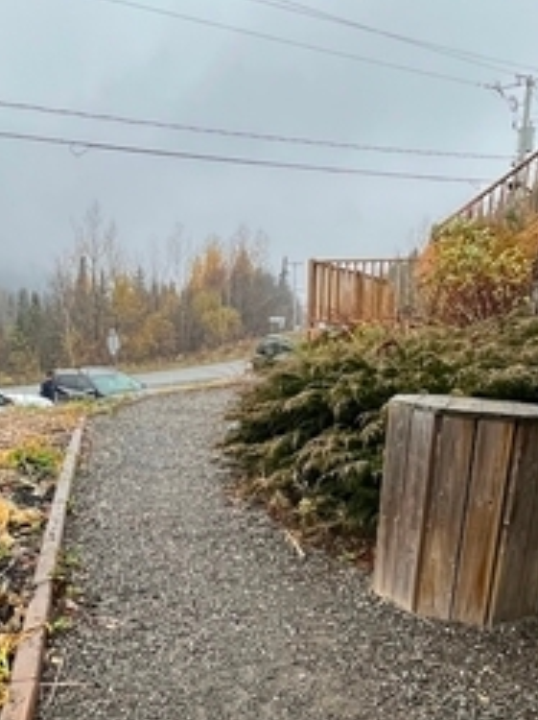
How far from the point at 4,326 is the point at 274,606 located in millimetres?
37710

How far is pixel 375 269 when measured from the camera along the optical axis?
436 inches

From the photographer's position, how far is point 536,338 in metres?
4.29

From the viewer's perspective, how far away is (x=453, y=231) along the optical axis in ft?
24.8

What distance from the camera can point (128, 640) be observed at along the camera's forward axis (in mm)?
2709

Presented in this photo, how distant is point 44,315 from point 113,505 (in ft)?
104

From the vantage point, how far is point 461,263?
6.94 m

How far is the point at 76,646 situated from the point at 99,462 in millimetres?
3355

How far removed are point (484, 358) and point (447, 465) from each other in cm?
133

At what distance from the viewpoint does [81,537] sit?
155 inches

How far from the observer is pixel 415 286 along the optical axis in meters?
8.64

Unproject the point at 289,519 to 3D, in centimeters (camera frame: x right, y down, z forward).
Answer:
(12, 99, 421)

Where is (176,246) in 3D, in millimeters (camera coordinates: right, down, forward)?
(-5128, -5708, 41038)

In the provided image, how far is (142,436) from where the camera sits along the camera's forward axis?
7115mm

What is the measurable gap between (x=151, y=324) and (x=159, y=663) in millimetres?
34137

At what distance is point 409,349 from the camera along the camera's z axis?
435 cm

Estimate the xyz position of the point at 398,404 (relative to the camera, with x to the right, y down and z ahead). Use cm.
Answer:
(57, 23, 322)

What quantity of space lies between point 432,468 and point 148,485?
2759mm
